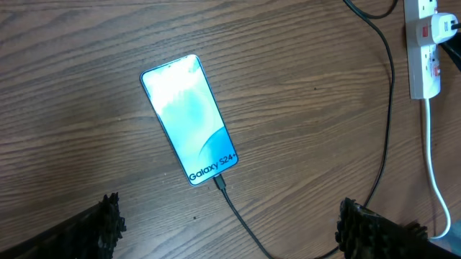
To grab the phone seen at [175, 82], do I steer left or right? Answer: left
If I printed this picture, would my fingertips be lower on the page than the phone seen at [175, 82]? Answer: yes
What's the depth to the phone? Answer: 28.8 centimetres
